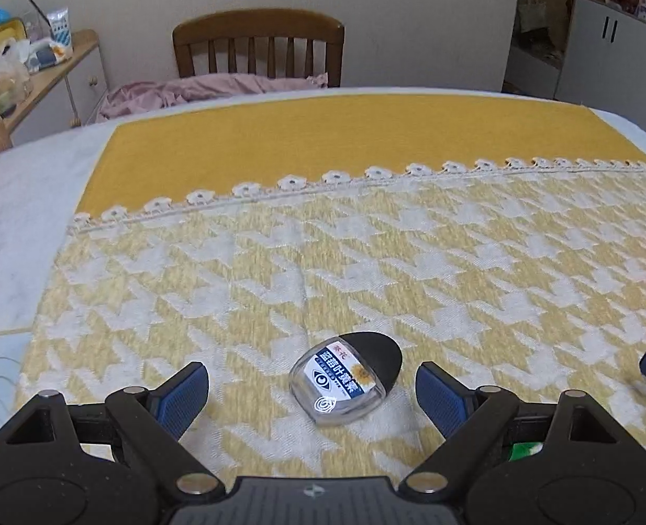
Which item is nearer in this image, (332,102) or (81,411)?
(81,411)

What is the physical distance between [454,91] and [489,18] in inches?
34.13

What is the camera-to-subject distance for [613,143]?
0.40 m

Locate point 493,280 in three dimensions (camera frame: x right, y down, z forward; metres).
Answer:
(0.105, 0.010, 0.226)

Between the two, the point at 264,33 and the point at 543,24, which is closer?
the point at 264,33

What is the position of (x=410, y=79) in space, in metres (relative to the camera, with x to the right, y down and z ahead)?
(0.273, -0.568, 1.110)

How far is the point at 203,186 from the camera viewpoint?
0.29 meters

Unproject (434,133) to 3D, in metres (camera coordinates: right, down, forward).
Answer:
(0.109, -0.125, 0.358)

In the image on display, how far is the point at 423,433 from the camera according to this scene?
0.16 metres

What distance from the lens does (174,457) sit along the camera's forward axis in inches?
2.56

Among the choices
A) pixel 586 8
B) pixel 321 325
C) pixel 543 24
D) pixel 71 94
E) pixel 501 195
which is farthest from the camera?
pixel 543 24

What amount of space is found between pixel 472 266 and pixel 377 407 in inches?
4.46

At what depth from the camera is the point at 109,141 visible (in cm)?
35.3

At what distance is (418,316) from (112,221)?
0.22 metres

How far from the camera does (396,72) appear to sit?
1.08 m

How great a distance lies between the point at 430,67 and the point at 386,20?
0.22m

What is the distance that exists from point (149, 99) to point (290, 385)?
740mm

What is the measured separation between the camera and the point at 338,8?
90.9 centimetres

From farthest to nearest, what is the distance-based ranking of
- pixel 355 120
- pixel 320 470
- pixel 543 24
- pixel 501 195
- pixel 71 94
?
1. pixel 543 24
2. pixel 71 94
3. pixel 355 120
4. pixel 501 195
5. pixel 320 470

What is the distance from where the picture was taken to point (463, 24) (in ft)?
3.30

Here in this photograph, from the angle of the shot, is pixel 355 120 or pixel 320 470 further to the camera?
pixel 355 120

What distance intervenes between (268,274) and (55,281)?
147mm

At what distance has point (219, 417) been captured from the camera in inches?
6.41
